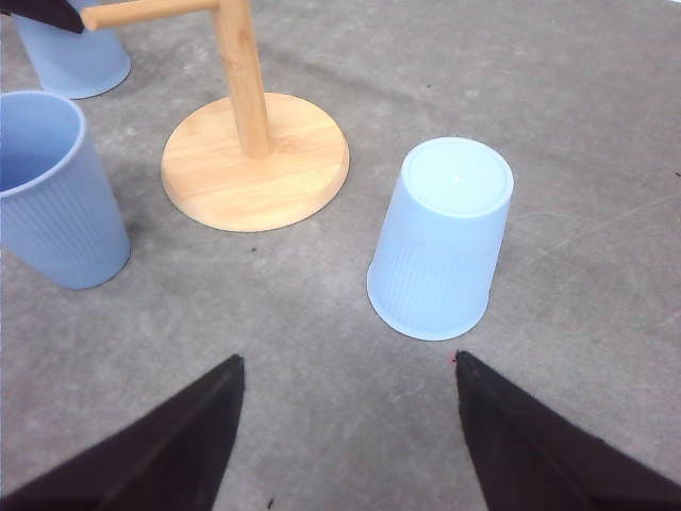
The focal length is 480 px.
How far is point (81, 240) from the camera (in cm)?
28.8
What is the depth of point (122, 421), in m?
0.278
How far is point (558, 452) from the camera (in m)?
0.078
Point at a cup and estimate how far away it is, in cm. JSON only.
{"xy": [60, 215], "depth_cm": 26.4}
